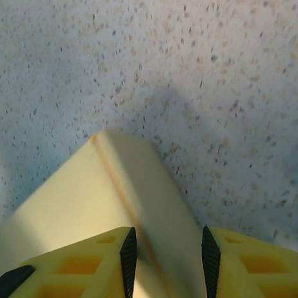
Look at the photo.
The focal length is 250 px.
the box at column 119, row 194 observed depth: 0.103 meters
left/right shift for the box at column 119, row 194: left 0.020 meters
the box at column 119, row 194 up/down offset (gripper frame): up 0.009 meters
